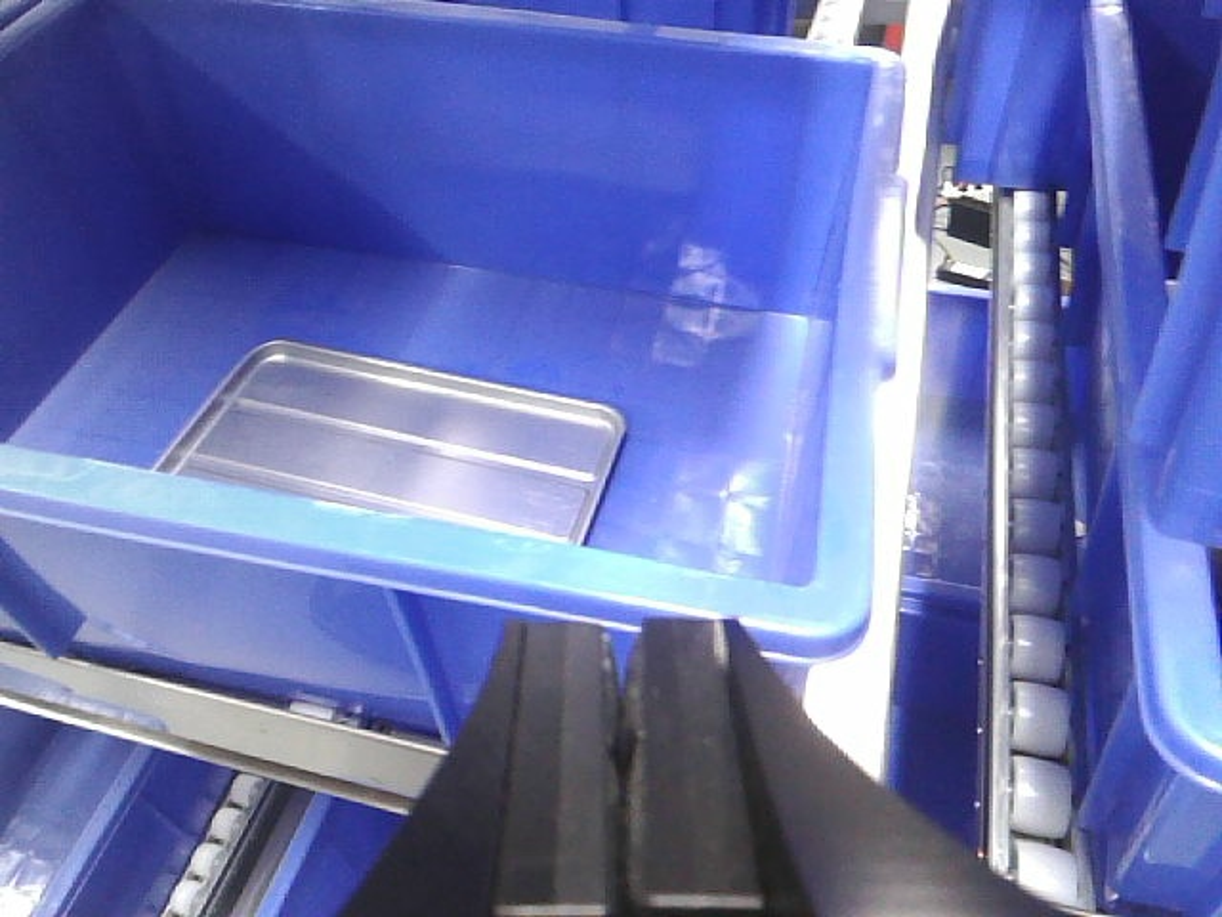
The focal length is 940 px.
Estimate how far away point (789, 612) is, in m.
0.264
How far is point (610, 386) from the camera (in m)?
0.549
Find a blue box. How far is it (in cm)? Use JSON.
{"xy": [842, 346], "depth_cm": 33.6}
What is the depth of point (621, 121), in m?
0.524
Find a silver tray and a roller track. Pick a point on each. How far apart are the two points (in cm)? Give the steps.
Silver tray: pixel (390, 453), depth ≈ 51.8 cm
Roller track: pixel (1033, 537), depth ≈ 48.4 cm
Gap in the image plane ≈ 34.0 cm
Depth gap = 51.8 − 48.4 = 3.4 cm
Distance = √(gap in the image plane² + depth gap²) = √(34.0² + 3.4²) = 34.2 cm
